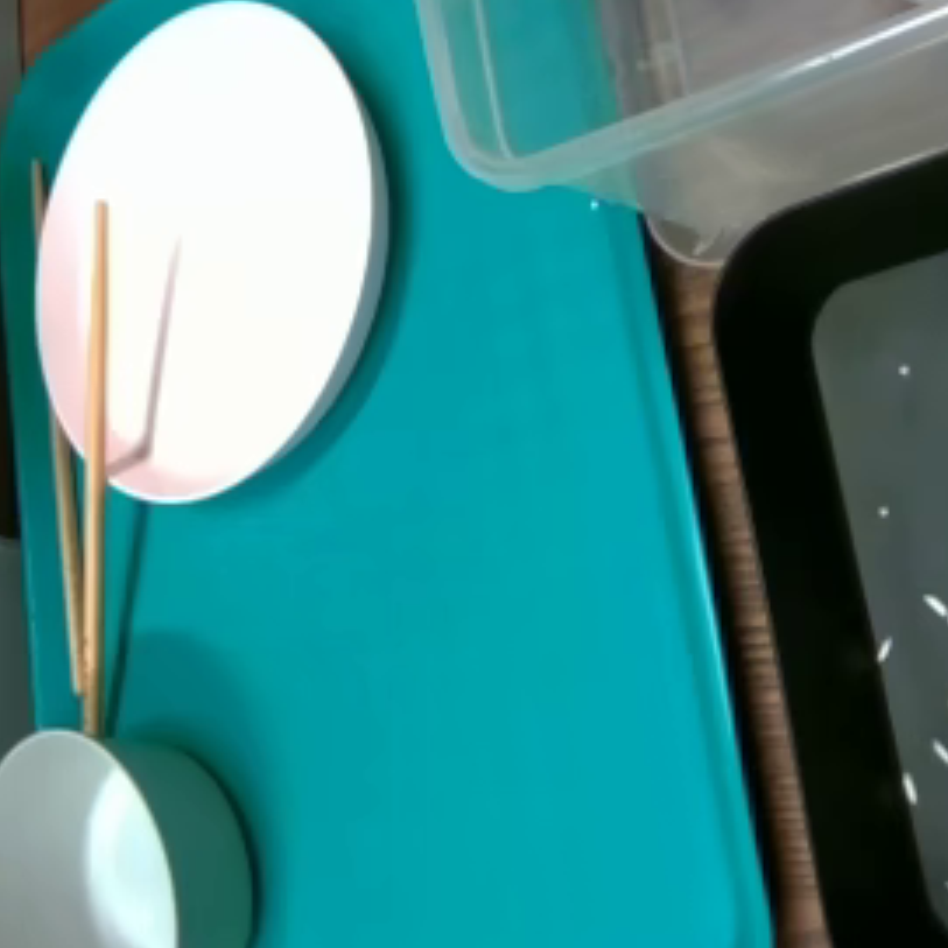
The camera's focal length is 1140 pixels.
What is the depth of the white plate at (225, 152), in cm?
42.0
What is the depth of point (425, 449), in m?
0.371
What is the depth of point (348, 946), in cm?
37.4
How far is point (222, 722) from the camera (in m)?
0.418
